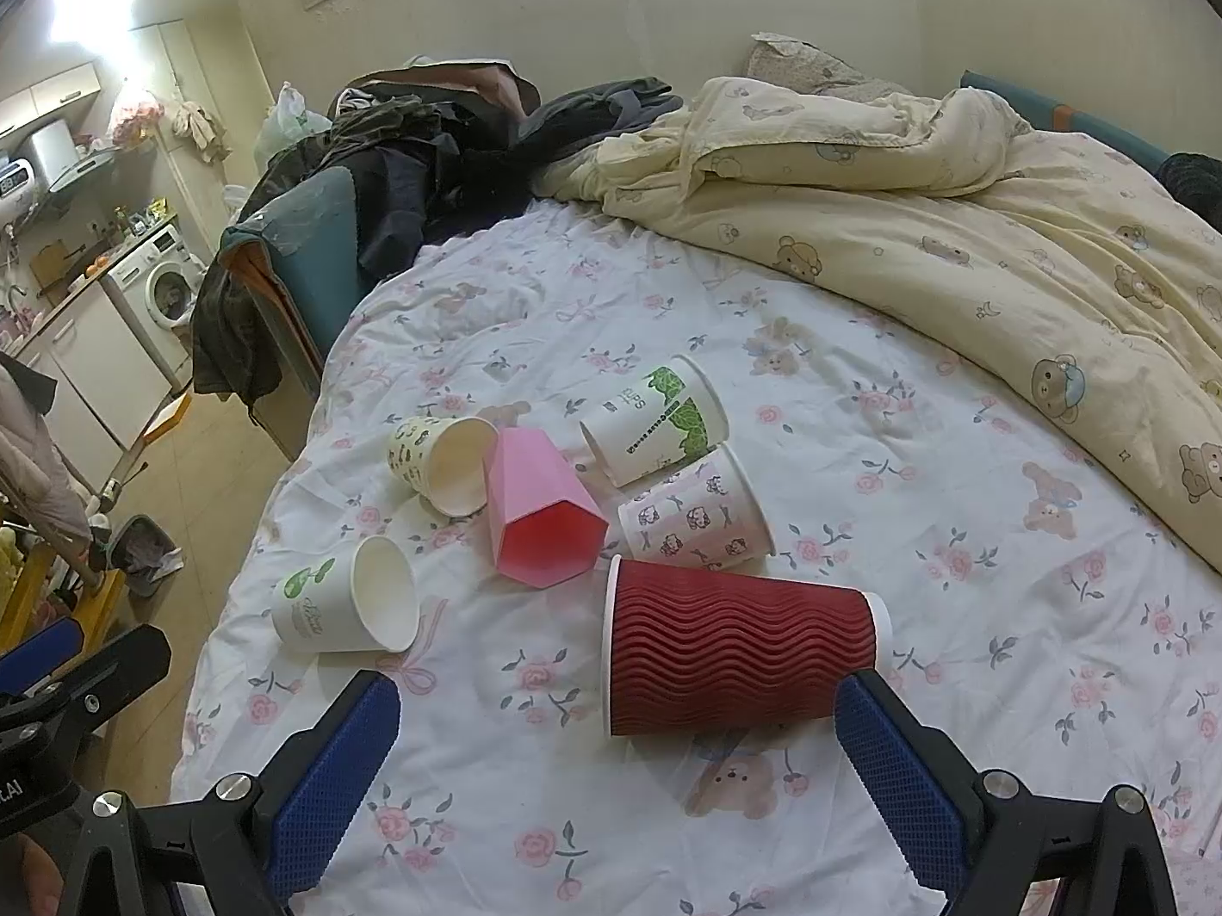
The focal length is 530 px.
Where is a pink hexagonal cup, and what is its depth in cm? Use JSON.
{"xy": [548, 528], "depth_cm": 29.2}
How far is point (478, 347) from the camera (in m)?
0.510
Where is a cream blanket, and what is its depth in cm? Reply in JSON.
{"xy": [931, 189], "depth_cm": 44.0}
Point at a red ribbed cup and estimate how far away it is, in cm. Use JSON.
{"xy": [702, 648], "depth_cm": 20.6}
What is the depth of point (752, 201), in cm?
48.7
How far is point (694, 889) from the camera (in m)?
0.191
